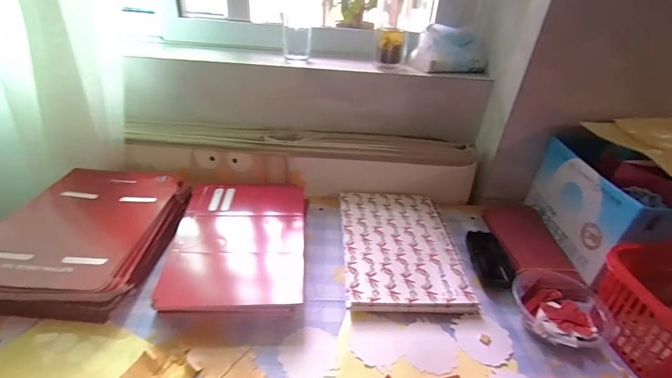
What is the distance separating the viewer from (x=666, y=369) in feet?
1.30

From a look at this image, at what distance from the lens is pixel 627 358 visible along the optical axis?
0.42 m

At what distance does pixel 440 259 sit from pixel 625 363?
0.25 metres

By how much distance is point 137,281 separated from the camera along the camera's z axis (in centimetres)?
46.1

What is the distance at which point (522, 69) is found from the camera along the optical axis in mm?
558

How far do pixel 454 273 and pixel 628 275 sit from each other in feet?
0.66

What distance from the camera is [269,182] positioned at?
26.74 inches

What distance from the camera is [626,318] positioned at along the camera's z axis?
0.42 m

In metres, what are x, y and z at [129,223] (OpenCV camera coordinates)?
(-0.307, 0.051, 0.505)

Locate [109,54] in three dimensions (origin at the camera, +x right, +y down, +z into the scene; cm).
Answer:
(-36.4, -21.6, 54.5)

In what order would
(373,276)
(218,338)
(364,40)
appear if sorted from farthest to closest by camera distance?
(364,40)
(373,276)
(218,338)

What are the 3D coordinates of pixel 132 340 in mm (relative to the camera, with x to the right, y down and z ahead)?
(-246, 183, 411)

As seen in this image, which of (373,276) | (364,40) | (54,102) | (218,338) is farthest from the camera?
(364,40)

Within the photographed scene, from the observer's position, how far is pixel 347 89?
3.785ft

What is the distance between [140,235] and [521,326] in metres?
0.54

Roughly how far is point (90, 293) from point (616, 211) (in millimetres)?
696

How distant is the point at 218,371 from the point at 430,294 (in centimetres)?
28.5

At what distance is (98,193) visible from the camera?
1.860 feet

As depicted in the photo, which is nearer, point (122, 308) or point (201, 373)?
point (201, 373)

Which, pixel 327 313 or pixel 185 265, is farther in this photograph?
pixel 185 265

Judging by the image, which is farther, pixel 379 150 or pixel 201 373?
pixel 379 150

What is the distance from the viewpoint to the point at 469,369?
40.7 cm

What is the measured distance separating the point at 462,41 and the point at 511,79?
0.14 m
